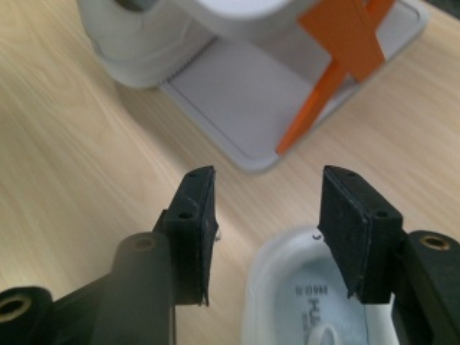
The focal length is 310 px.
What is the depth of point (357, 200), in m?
0.079
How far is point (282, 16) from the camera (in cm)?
12.4
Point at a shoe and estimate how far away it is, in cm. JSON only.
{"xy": [147, 38], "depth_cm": 26.3}
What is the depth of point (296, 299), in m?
0.198
